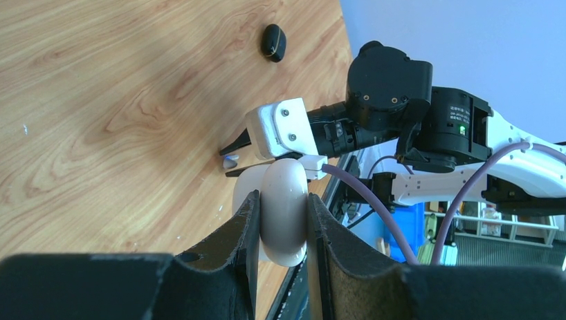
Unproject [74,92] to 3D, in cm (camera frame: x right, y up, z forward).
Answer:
(-17.2, 5.6, 24.7)

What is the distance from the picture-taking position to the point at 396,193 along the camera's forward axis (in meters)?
0.64

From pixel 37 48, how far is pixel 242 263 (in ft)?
0.84

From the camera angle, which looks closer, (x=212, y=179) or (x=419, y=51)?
(x=212, y=179)

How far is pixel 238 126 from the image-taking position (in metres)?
0.42

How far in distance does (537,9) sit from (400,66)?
611mm

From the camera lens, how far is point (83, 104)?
253 mm

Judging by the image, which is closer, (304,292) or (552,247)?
(304,292)

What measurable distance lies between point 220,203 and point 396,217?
839 millimetres

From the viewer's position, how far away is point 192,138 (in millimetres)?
351

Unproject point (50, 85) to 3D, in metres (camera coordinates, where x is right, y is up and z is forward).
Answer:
(-0.181, 0.058, 0.234)

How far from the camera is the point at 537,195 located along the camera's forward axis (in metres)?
0.39

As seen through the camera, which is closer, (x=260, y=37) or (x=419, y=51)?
(x=260, y=37)

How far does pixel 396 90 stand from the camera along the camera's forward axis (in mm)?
237

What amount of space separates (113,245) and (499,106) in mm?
894

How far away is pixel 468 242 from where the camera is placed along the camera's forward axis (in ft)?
13.86

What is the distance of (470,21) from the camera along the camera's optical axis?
0.67m
